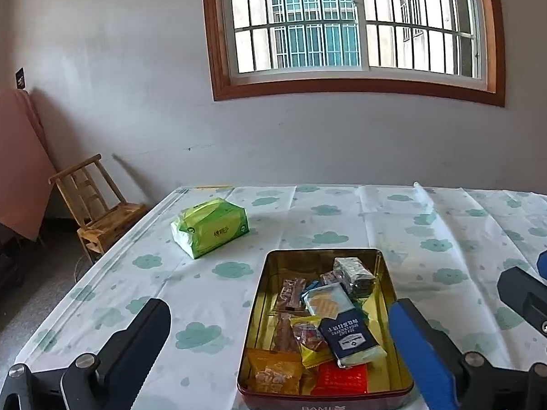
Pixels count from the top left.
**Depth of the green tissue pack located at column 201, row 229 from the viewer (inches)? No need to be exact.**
roughly 20 in

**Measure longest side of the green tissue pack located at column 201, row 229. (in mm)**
roughly 153 mm

